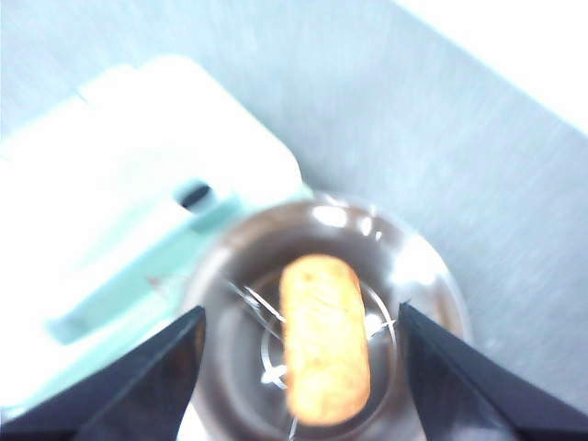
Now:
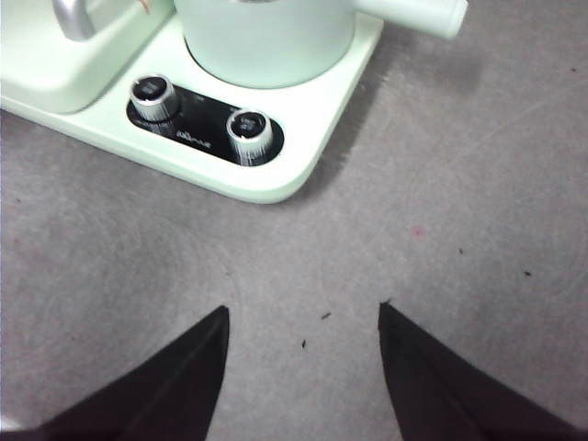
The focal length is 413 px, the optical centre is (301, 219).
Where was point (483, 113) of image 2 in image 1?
out of view
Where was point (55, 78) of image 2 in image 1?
[4, 392]
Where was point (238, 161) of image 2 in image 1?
out of view
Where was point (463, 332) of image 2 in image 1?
out of view
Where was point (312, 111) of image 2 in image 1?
out of view
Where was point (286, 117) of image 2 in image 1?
out of view
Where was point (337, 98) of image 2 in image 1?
out of view
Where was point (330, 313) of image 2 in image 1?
out of view
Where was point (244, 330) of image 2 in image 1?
out of view
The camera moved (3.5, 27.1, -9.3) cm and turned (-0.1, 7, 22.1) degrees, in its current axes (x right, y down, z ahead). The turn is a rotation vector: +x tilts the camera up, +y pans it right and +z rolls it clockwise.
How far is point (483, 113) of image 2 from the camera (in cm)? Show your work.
Match in image 1: out of view, so can't triangulate
Depth ~ 40.5 cm
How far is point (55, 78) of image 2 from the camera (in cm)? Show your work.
Match in image 1: (4, 392)
Lens distortion: small
Without the rotation = (4, 392) rotated by (0.1, -7, -22.1) degrees = (21, 525)
Shift in y = 525 - 78 = 447 px
Pixels from centre = 525 - 219 = 306 px
Depth = (focal length * move down - pixels from centre * move ahead) / shift = (413 * 27.1 - 306 * (-9.3)) / 447 = (11192.3 - (-2845.8)) / 447 = 14038.1 / 447 = 31.4 cm
